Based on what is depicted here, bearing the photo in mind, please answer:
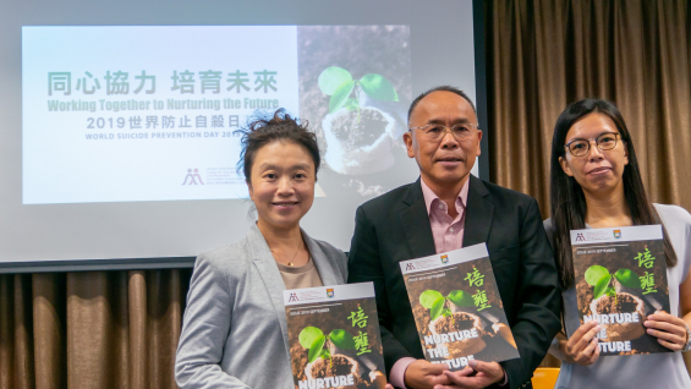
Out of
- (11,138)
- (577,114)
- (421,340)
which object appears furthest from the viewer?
(11,138)

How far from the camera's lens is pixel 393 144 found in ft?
10.2

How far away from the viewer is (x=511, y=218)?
1.43 meters

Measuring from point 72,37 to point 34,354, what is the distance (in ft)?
6.13

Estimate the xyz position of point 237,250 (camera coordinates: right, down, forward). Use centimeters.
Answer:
(-30, 16, 146)

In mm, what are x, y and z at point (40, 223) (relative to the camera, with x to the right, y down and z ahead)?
(-1727, 163, 2990)

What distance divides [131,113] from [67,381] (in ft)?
5.23

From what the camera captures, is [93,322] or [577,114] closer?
[577,114]

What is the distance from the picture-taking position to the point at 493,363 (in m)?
1.25

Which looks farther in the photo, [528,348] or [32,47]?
[32,47]

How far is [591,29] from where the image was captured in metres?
3.54

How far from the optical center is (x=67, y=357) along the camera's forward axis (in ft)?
10.0

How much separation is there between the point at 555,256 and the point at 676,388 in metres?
0.48

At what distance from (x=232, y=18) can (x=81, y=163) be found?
1212 millimetres

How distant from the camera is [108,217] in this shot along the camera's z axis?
301cm

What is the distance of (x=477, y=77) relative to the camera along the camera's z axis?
3.15 metres

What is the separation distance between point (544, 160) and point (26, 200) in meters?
3.19

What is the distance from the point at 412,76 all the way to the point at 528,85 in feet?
3.02

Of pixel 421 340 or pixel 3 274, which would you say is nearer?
pixel 421 340

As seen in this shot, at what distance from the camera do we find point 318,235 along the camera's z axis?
310cm

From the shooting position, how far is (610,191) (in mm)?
1592

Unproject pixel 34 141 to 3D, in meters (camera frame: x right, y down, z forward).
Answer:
(-1.77, -0.30, 3.00)

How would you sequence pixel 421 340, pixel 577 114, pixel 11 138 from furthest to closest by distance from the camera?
pixel 11 138
pixel 577 114
pixel 421 340
